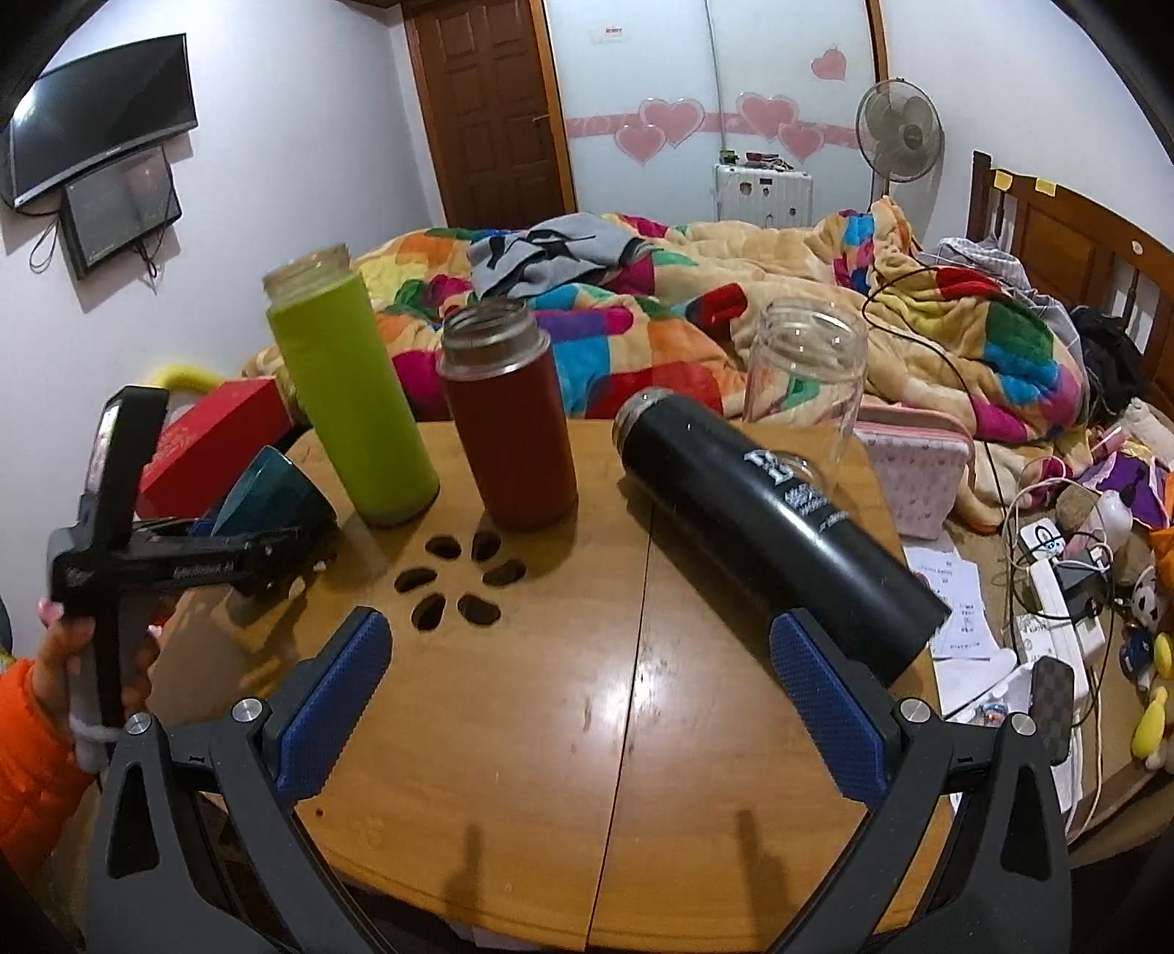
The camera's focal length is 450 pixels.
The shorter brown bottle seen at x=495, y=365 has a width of 0.056 metres.
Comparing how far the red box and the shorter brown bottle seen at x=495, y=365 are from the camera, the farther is the red box.
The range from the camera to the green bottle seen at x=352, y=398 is 0.232 metres.
